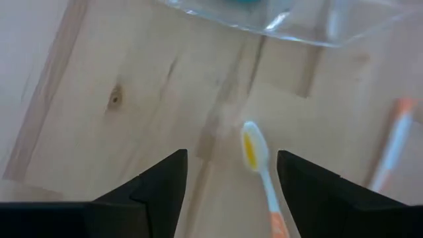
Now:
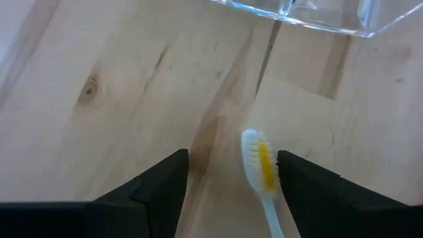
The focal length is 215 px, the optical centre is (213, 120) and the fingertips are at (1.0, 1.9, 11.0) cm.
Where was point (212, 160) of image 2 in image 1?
[216, 149]
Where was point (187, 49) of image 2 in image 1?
[192, 62]
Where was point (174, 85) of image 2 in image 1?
[183, 91]
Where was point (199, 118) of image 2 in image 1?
[204, 116]
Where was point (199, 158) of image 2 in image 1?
[205, 148]
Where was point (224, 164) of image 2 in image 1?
[225, 151]
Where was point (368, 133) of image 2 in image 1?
[335, 122]
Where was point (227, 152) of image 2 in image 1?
[228, 142]
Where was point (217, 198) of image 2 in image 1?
[222, 178]
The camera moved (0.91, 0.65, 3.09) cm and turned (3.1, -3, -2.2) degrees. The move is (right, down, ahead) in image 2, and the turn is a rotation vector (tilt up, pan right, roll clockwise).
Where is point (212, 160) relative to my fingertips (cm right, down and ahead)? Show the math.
In image 1: (216, 149)
Lens distortion: small
Corrected for the turn = (216, 149) rotated by (-3.1, 3, 2.2) degrees = (226, 161)
Parallax in x = 226 − 212 = 14 px
Pixels from centre = 226 − 213 = 13 px
Depth = (focal length × move right − pixels from centre × move ahead) / parallax = (215 × 0.91 − 13 × 3.09) / 14 = (195.65 − 40.17) / 14 = 155.48 / 14 = 11.1 cm
Right of the camera = (x − centre x) × depth / focal length = (212 − 213) × 11.1 / 215 = -0.1 cm
Down from the camera = (y − centre y) × depth / focal length = (160 − 120) × 11.1 / 215 = 2.1 cm
Offset = (right, down, depth) − fingertips = (-0.1, 2.1, 11.1) − (1.0, 1.9, 11.0) = (-1.1, 0.2, 0.1) cm
Would closing now pinch that exact spot? yes
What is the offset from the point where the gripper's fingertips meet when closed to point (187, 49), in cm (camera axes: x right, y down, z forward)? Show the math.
In image 1: (192, 62)
Lens distortion: small
Corrected for the turn = (192, 62) rotated by (-3.1, 3, 2.2) degrees = (205, 74)
Parallax in y = 74 − 49 = 25 px
Pixels from centre = 74 − 120 = -46 px
Depth = (focal length × move down − pixels from centre × move ahead) / parallax = (215 × 0.65 − (-46) × 3.09) / 25 = (139.75 − (-142.14)) / 25 = 281.89 / 25 = 11.3 cm
Right of the camera = (x − centre x) × depth / focal length = (187 − 213) × 11.3 / 215 = -1.4 cm
Down from the camera = (y − centre y) × depth / focal length = (49 − 120) × 11.3 / 215 = -3.7 cm
Offset = (right, down, depth) − fingertips = (-1.4, -3.7, 11.3) − (1.0, 1.9, 11.0) = (-2.4, -5.6, 0.3) cm
Would closing now pinch that exact spot? no
